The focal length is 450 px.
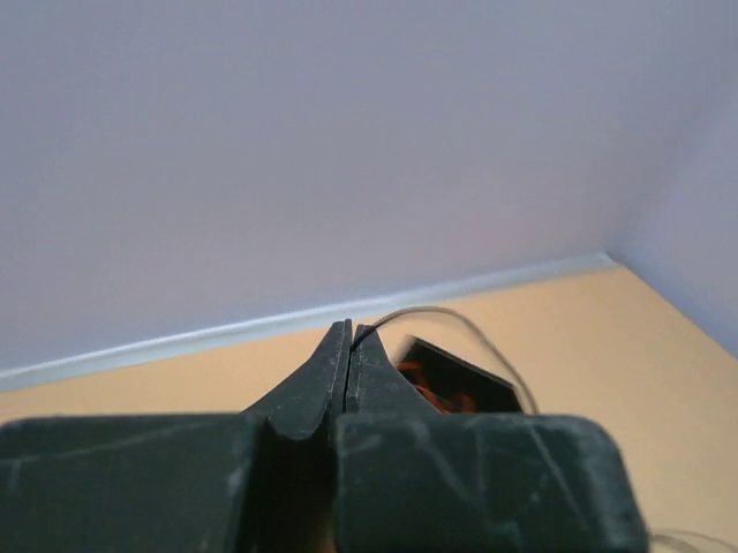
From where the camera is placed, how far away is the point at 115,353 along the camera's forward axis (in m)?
0.598

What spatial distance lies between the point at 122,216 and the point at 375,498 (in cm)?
53.8

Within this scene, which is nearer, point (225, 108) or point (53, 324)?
point (225, 108)

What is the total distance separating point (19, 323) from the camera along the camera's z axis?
0.525 meters

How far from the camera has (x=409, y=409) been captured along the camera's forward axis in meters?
0.078

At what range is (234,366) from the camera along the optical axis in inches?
23.84

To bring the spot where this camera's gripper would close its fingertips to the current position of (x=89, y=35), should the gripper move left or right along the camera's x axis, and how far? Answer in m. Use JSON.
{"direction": "left", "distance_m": 0.230}

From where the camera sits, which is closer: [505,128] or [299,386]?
[299,386]

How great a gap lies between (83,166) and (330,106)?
0.257 metres

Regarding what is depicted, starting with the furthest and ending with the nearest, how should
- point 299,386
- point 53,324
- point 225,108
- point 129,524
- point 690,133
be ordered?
point 690,133 > point 53,324 > point 225,108 > point 299,386 > point 129,524

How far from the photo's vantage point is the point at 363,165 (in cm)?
56.4

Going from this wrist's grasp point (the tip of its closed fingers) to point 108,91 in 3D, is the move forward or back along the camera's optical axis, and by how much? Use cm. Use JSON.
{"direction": "forward", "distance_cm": 25.4}

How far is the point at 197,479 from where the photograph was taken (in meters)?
0.031

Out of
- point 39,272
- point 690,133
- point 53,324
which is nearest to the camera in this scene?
point 39,272

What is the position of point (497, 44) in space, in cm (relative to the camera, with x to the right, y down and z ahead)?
(14.6, -27.9, 52.3)

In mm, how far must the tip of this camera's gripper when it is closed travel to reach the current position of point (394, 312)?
579

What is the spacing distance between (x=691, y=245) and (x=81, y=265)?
981 millimetres

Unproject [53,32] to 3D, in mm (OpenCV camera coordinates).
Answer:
(-258, -203, 362)

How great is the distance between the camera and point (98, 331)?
22.74 inches

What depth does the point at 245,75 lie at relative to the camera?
44.0 cm

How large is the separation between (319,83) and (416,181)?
19.7 centimetres

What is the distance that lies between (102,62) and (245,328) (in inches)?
14.96

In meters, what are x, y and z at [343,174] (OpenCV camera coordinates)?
(-0.037, -0.135, 0.562)

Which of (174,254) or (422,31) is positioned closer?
(422,31)

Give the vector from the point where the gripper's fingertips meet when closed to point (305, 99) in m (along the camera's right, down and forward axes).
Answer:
(-0.066, -0.212, 0.330)

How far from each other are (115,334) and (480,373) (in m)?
0.474

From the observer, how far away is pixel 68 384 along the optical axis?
1.806ft
